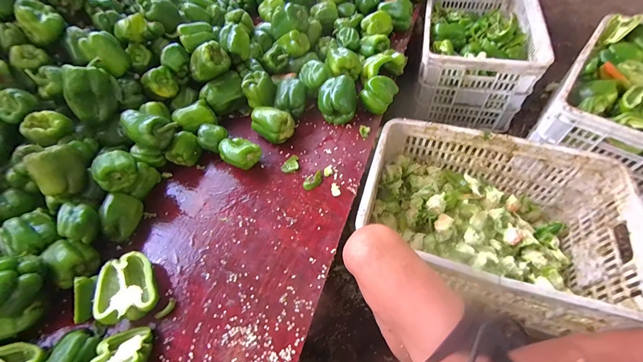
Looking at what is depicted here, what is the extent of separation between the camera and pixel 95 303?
1.615 feet

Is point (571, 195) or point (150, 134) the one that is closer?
point (150, 134)

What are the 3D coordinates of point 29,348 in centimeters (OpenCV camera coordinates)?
(-50.5, 28.9, 51.2)

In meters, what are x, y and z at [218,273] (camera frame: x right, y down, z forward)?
(-0.197, 0.177, 0.565)

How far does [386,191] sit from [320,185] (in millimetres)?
226

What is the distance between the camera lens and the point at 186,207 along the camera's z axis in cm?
66.3

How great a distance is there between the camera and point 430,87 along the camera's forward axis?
992 millimetres

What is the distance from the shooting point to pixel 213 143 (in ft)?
2.255

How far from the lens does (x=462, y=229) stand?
738 mm

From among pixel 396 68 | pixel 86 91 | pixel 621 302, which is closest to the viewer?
pixel 621 302

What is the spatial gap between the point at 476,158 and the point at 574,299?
383 millimetres

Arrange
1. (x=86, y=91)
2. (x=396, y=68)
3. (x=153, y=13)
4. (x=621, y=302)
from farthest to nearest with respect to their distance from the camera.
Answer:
(x=396, y=68) > (x=153, y=13) > (x=86, y=91) > (x=621, y=302)

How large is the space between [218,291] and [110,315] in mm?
164

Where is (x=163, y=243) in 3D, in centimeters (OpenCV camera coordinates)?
(-32.4, 12.9, 60.8)

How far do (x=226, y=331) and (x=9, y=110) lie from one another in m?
0.630

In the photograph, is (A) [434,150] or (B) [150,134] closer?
(B) [150,134]

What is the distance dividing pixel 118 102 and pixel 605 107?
119.9cm

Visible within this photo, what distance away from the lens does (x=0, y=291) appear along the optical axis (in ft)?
1.537

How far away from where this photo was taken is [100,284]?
1.692 ft

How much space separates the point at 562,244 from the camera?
2.510 ft

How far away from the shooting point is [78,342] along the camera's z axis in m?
0.475

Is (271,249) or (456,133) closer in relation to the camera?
(271,249)

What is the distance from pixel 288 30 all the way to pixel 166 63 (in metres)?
0.329
